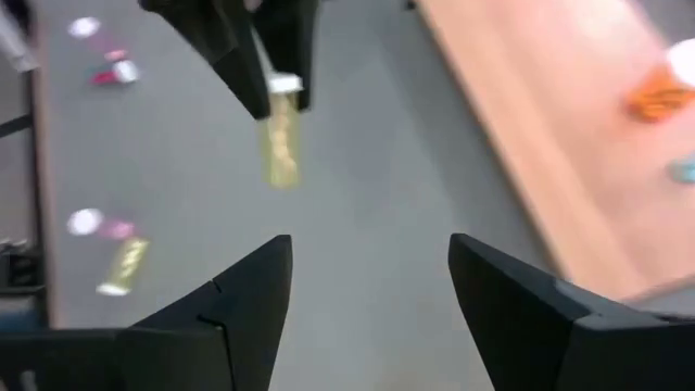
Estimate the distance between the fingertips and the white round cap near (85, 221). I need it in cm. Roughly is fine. 37 cm
